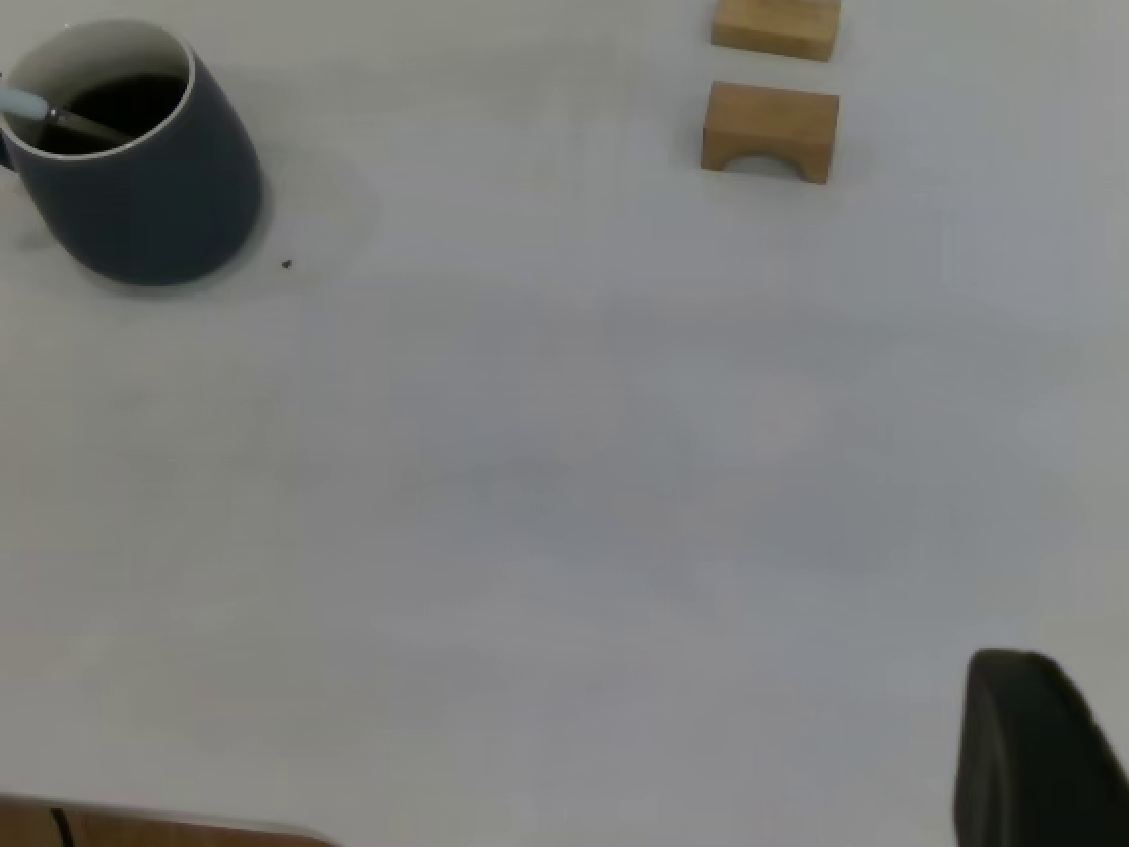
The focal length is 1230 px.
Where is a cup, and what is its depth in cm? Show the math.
Position in the image: (155, 183)
Edges: (44, 219), (221, 90)
Size in pixels = sqrt((221 - 44)^2 + (219 - 90)^2) = 219 px
Actual size ≈ 9.3 cm
Depth = focal length * actual size / size in pixels = 1230 * 9.3 / 219 = 52.2 cm
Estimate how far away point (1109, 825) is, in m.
0.090
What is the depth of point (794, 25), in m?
0.608
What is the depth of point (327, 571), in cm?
49.0
